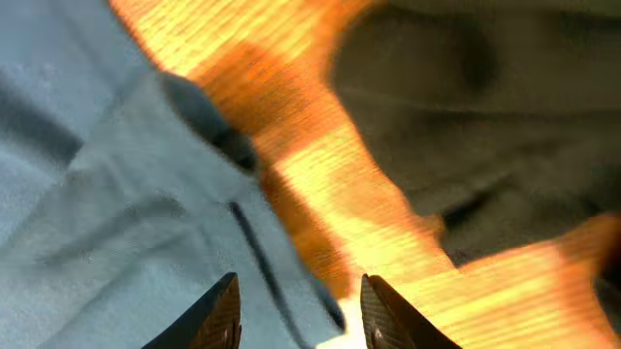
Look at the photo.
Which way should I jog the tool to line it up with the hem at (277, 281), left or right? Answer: Hmm, left.
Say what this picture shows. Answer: It is a close view of two dark gripper tips near a crumpled blue-grey cloth and a darker piece of fabric on an orange-brown surface.
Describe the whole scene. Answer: A rumpled blue-grey cloth fills the left side, and a darker, blurry piece of fabric lies at the upper right. Between them is a warm orange-brown surface with a bright patch of light. Two dark gripper tips poke in from the bottom edge.
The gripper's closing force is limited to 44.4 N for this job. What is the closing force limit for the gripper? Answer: The closing force limit is 44.4 N.
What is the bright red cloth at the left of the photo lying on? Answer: The cloth there is blue-grey, not red.
